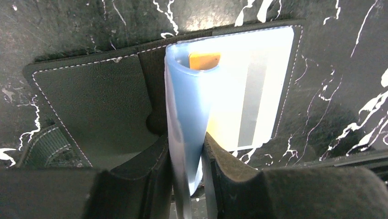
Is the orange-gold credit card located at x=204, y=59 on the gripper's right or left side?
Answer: Right
